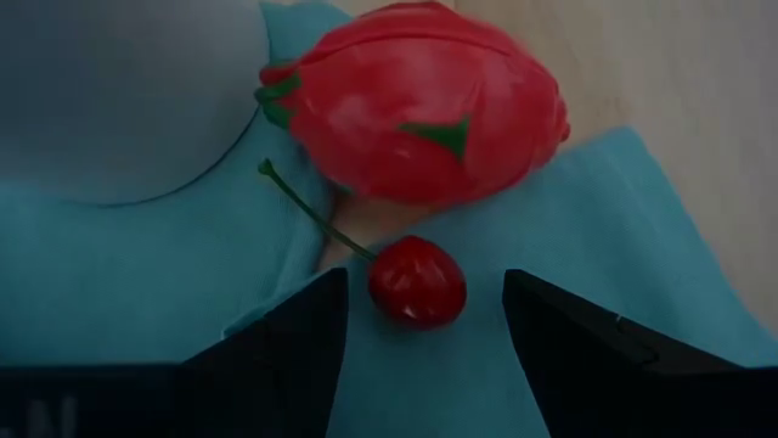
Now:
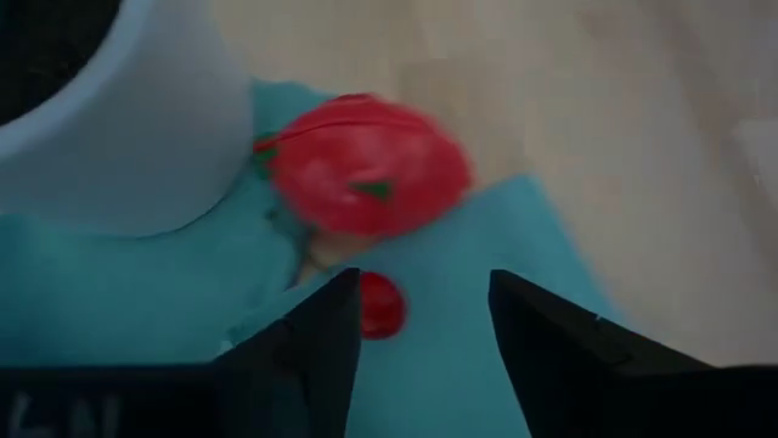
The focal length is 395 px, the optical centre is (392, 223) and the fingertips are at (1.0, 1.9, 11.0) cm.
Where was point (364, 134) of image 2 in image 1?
[426, 52]
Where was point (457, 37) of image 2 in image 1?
out of view
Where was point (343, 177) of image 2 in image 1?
[392, 116]
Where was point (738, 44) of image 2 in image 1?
out of view
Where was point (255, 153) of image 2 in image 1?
[268, 86]
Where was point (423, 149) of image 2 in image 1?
[508, 77]
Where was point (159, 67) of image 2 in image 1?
out of view
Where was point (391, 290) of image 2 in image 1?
[451, 271]
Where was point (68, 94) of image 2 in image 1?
out of view
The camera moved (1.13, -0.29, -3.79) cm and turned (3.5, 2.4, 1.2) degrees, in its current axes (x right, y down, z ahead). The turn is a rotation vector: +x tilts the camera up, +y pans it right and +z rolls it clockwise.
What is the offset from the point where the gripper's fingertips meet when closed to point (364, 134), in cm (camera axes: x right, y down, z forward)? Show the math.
Same point in image 1: (426, 52)
Lens distortion: small
Corrected for the turn = (426, 52) rotated by (-3.5, -2.4, -1.2) degrees = (406, 80)
Disparity in y = 80 - 134 = -54 px
Pixels from centre = 80 - 223 = -143 px
Depth = (focal length · move down - pixels from centre · move ahead) / disparity = (395 · (-0.29) - (-143) · (-3.79)) / (-54) = (-114.55 - 541.97) / (-54) = -656.52 / (-54) = 12.2 cm
Right of the camera = (x - centre x) · depth / focal length = (364 - 392) · 12.2 / 395 = -0.9 cm
Down from the camera = (y - centre y) · depth / focal length = (134 - 223) · 12.2 / 395 = -2.7 cm
From the fingertips = (right, down, depth) - fingertips = (-0.9, -2.7, 12.2) - (1.0, 1.9, 11.0) = (-1.9, -4.6, 1.2) cm
Between the fingers? no
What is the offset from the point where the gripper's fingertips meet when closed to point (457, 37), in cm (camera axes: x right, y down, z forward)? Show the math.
Same point in image 1: out of view, so can't triangulate
Depth ≈ 18.4 cm
Right of the camera = (x - centre x) · depth / focal length = (457 - 392) · 18.4 / 395 = 3.0 cm
Down from the camera = (y - centre y) · depth / focal length = (37 - 223) · 18.4 / 395 = -8.7 cm
From the fingertips = (right, down, depth) - fingertips = (3.0, -8.7, 18.4) - (1.0, 1.9, 11.0) = (2.0, -10.6, 7.4) cm
Between the fingers? no
